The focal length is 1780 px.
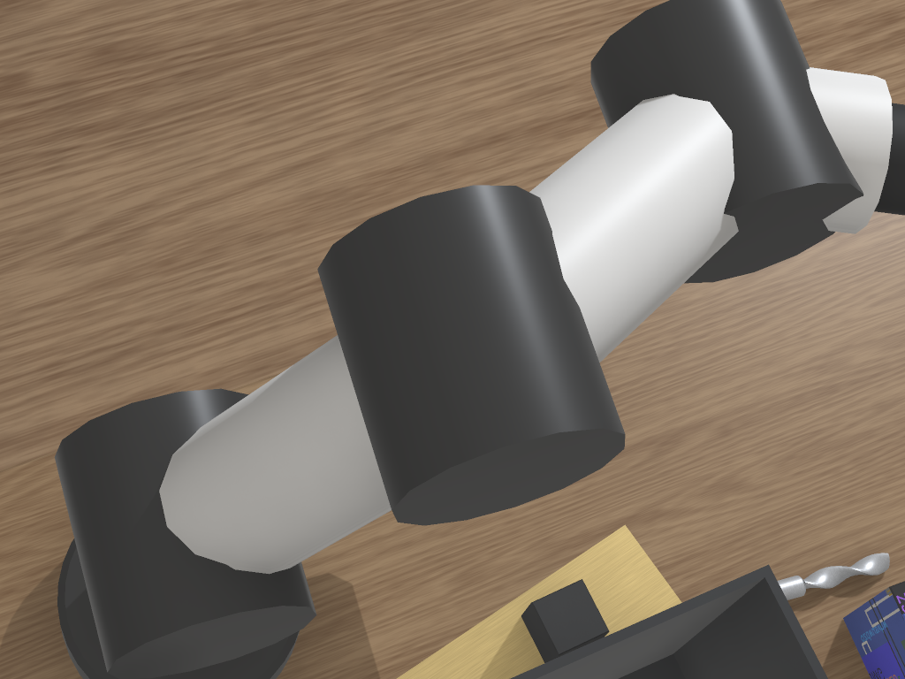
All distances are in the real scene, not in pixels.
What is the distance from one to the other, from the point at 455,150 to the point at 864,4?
0.568 m

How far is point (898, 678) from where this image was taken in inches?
38.56

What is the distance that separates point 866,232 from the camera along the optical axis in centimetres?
112.4

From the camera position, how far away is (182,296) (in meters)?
1.927

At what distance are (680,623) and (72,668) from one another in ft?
1.070

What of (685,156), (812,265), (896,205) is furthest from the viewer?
(812,265)

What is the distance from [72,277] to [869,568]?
1.118 metres

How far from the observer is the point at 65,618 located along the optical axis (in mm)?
925

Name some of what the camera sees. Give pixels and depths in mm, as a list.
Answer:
- block [564, 621]: 965 mm

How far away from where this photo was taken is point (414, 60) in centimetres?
208.2

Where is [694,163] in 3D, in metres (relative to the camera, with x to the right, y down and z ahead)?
(0.106, -0.077, 0.780)

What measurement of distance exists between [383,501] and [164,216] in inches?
49.62

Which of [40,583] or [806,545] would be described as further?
[806,545]

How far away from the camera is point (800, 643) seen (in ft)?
2.737

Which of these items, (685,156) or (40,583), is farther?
(40,583)

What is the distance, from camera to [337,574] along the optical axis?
0.990 metres

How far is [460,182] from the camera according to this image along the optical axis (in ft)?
6.660

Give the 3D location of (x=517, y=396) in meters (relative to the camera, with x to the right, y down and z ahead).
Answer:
(0.025, 0.022, 0.674)
